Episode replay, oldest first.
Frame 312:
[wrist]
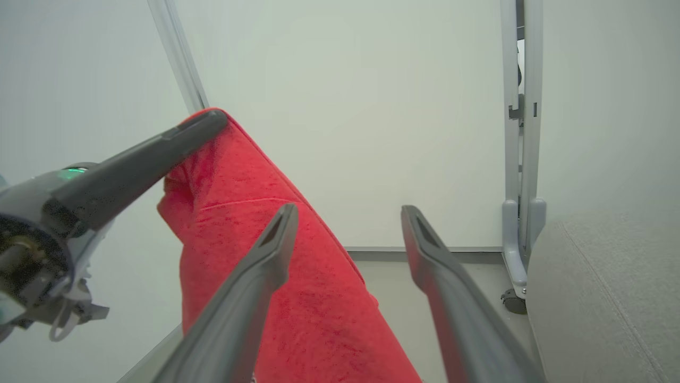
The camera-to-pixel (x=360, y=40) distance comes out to 715 millimeters.
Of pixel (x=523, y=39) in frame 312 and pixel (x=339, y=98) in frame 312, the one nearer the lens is pixel (x=523, y=39) in frame 312.
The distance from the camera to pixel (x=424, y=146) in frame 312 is 768 millimeters.
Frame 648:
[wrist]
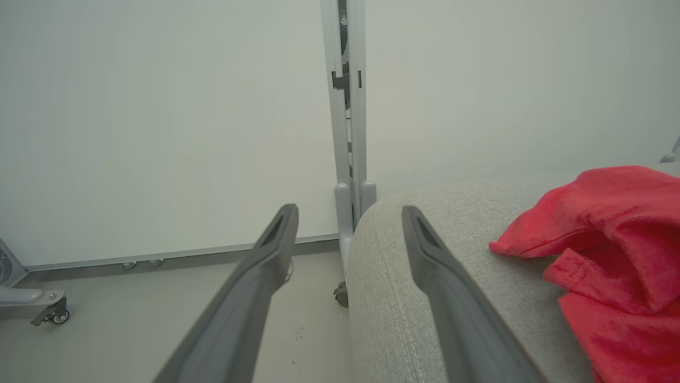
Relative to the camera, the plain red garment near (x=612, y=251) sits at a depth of 148 millimeters.
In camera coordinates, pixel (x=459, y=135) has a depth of 640 millimeters.
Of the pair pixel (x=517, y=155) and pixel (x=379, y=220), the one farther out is pixel (x=517, y=155).
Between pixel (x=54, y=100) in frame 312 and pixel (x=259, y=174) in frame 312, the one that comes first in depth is pixel (x=259, y=174) in frame 312.
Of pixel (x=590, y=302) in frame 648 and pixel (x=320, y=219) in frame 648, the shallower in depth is pixel (x=590, y=302) in frame 648.
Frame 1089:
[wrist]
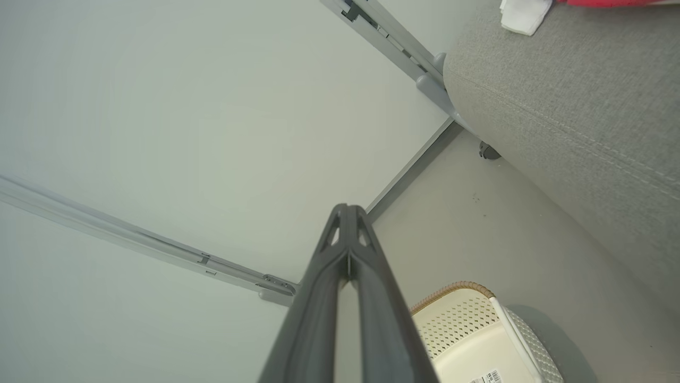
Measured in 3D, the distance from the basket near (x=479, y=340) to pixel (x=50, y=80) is 1208 millimeters.
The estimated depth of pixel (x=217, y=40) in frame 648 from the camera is 510 millimeters.
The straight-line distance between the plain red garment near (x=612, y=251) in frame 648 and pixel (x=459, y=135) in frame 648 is 538 millimeters.
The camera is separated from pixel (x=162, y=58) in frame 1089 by 660 millimeters.
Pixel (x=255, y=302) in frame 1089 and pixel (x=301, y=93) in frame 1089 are 770 millimeters apart.
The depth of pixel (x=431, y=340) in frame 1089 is 507 millimeters.
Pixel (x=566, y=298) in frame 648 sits 153 millimeters from the camera.
